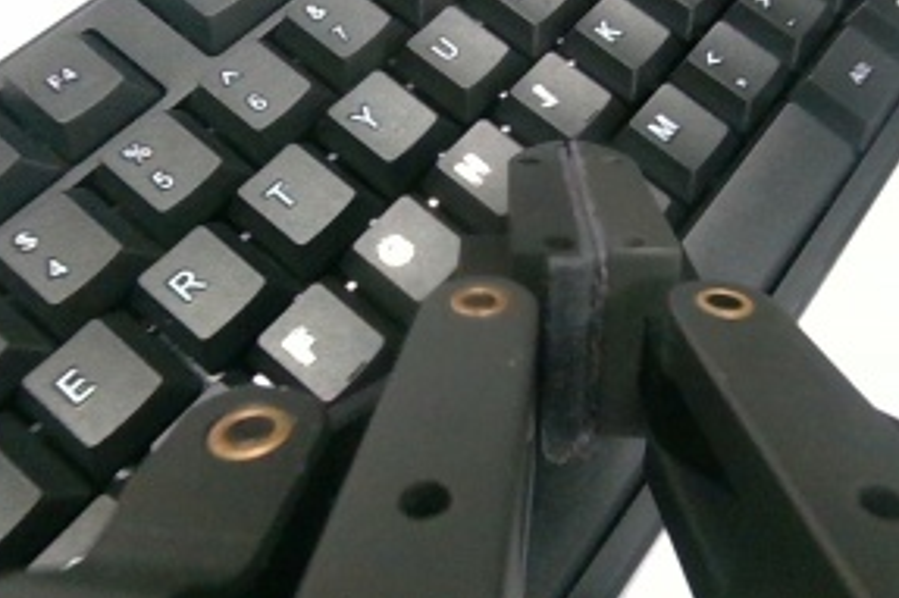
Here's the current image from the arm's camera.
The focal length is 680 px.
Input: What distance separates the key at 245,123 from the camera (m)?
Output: 0.106 metres.
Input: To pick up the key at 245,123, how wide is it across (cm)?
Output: 1.6 centimetres.
